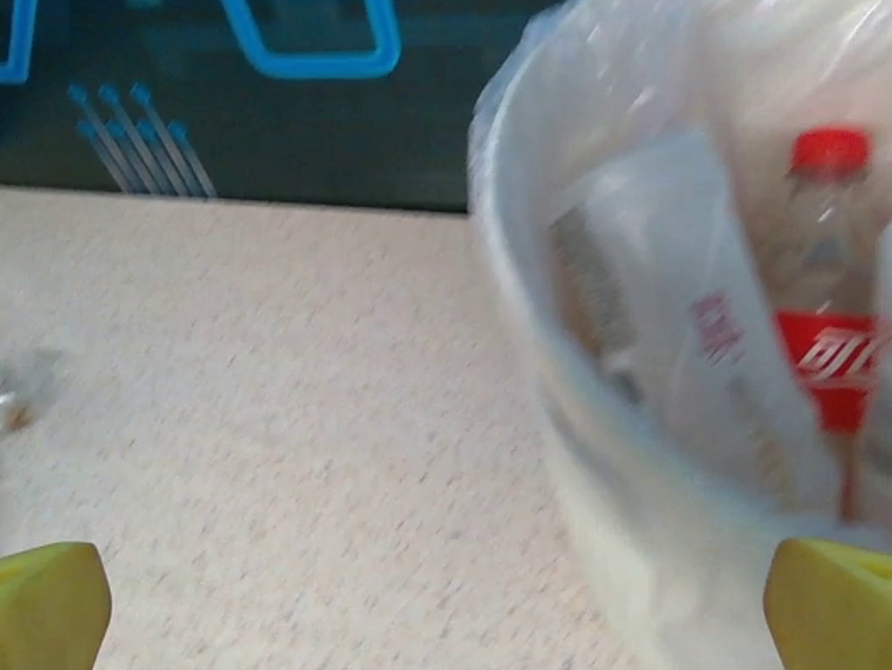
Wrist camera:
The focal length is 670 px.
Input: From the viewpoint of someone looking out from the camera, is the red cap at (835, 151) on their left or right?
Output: right
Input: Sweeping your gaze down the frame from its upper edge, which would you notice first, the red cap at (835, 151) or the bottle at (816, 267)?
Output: the red cap
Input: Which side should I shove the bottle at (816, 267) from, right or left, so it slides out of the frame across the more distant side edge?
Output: right
